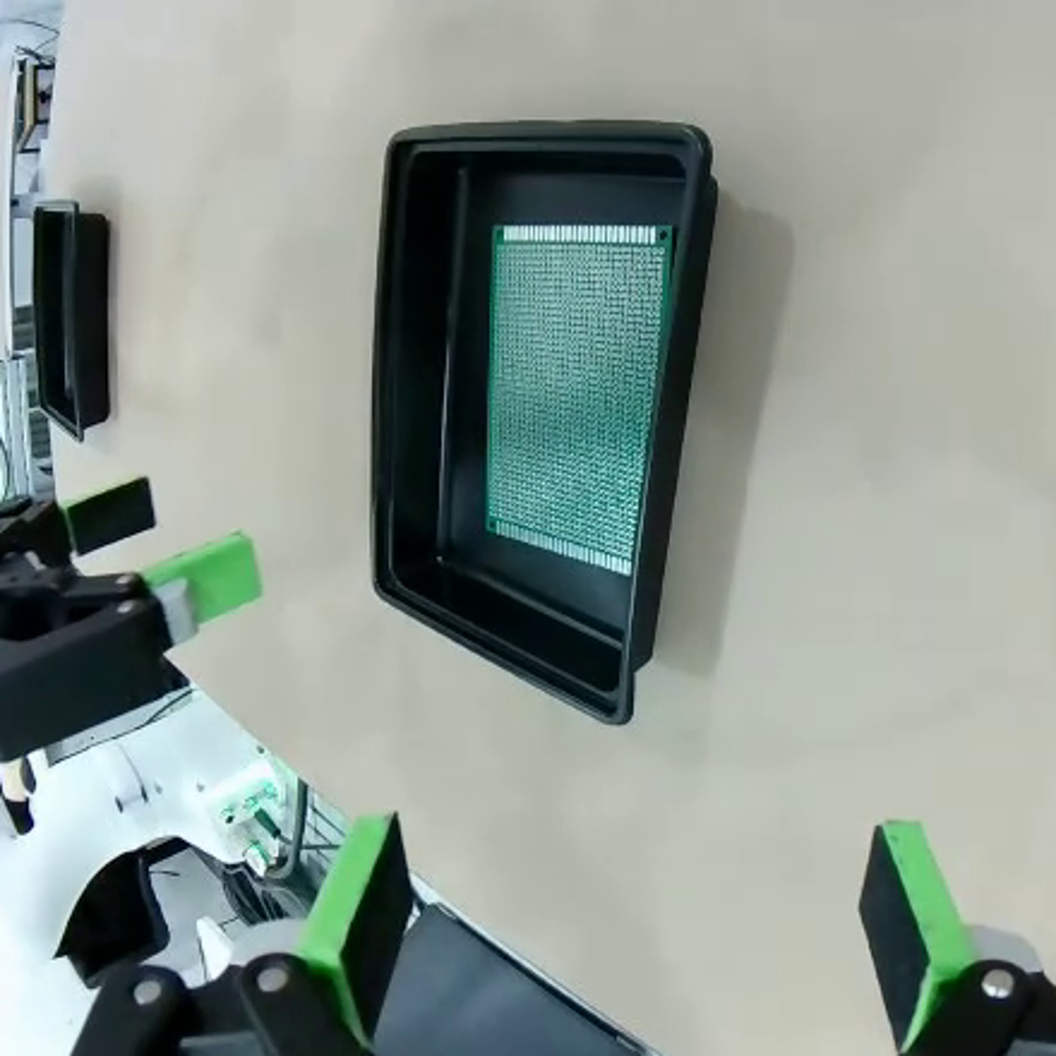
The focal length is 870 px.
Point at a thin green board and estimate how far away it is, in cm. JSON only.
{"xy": [579, 289], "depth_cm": 28.1}
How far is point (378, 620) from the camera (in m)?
0.409
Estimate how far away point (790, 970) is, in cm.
31.1
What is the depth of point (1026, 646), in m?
0.225
